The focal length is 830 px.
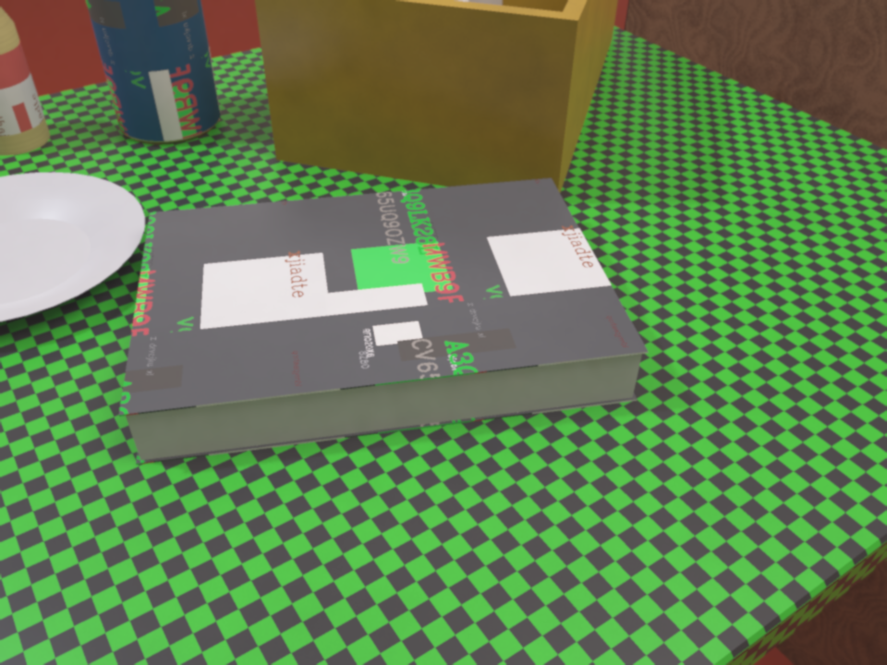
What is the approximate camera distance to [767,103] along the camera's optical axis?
2.172 ft

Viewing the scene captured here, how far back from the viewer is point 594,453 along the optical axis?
0.379 metres

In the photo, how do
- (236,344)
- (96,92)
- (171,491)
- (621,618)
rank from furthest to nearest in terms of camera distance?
(96,92) > (236,344) > (171,491) > (621,618)

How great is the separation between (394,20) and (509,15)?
0.070m

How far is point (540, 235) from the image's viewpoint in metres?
0.457

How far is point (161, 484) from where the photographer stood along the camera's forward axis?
0.362m

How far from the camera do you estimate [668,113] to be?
64.7cm

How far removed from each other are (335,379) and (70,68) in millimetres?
2712

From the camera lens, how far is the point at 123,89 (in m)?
0.570

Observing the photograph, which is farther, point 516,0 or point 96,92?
point 516,0

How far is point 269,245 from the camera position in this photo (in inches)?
17.57

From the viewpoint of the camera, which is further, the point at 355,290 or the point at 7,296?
the point at 7,296

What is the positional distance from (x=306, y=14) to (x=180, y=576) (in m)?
0.344

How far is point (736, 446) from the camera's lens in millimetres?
383

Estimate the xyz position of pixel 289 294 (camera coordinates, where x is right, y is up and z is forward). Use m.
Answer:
(-0.077, 0.019, 0.414)

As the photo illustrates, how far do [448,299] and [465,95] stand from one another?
0.542 ft

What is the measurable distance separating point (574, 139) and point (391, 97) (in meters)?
0.136

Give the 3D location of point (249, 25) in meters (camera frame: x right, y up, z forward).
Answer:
(-0.696, 1.105, 2.969)

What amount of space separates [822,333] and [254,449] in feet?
0.996

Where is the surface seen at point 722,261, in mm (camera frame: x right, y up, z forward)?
(168, 42, 496)

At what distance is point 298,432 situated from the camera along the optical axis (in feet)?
1.242

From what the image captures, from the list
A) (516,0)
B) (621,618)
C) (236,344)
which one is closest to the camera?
(621,618)
